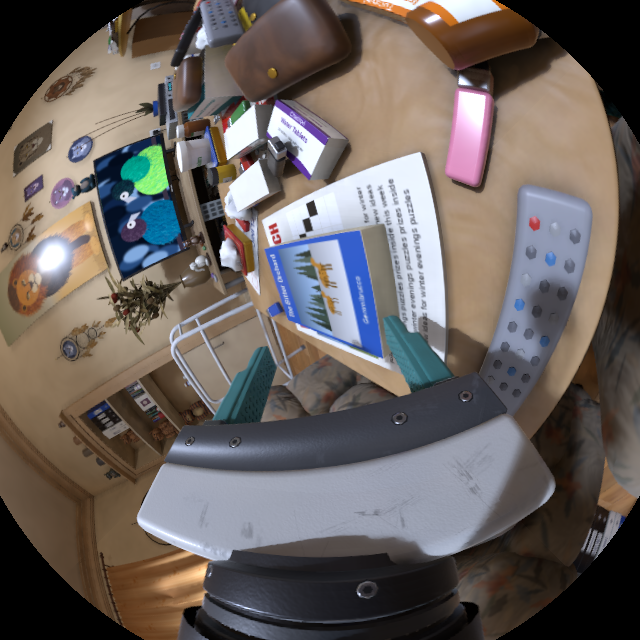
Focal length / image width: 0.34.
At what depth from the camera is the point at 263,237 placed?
35.3cm

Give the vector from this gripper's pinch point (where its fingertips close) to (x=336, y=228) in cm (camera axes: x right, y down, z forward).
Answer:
(1.1, -10.5, 4.8)

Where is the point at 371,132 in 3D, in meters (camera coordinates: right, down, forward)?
(0.040, -0.144, 0.122)

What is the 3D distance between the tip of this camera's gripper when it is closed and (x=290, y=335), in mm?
1652

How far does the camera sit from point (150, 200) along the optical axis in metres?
0.855

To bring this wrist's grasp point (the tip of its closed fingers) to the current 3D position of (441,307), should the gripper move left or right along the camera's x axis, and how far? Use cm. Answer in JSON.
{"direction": "right", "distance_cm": 8.6}

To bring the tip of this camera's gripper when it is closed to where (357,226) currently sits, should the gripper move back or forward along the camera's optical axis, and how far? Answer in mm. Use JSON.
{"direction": "forward", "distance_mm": 26}

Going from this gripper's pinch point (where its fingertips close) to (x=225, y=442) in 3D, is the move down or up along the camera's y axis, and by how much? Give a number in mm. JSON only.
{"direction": "down", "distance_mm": 23}

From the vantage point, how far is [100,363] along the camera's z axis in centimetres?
103.7

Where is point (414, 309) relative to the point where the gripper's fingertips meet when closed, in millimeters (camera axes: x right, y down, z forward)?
(73, -26, 19)

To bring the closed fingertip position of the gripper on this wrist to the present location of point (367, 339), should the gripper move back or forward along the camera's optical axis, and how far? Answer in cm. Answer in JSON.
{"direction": "forward", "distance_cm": 3.9}

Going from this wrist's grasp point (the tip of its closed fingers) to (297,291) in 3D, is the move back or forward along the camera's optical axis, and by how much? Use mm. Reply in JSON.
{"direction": "forward", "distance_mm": 106}

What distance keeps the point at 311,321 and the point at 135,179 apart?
4.570 ft

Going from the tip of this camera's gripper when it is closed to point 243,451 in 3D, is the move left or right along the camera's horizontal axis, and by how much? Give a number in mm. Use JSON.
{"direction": "left", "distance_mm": 28}

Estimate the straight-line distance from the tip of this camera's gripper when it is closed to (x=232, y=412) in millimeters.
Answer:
80

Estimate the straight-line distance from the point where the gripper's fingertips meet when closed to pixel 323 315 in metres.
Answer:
0.085

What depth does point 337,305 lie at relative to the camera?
0.671 ft

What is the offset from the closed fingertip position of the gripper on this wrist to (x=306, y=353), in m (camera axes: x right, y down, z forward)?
(-0.109, 0.241, 1.524)

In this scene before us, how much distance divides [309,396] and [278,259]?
0.384 metres

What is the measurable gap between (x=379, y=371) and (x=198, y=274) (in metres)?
1.180
